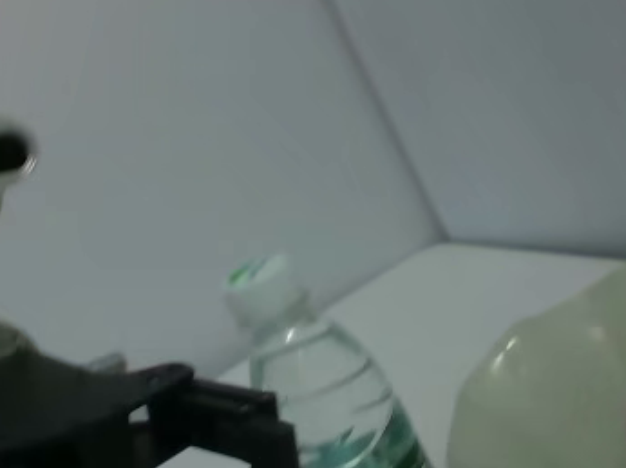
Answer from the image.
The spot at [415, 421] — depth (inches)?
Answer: ~26.2 in.
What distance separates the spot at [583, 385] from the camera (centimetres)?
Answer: ~56.5 cm.
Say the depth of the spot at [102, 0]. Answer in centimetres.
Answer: ~85.2 cm.
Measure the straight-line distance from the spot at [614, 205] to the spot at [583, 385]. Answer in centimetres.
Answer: ~21.8 cm.
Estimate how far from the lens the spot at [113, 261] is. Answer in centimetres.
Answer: ~86.6 cm.
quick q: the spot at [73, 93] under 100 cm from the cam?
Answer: Yes.
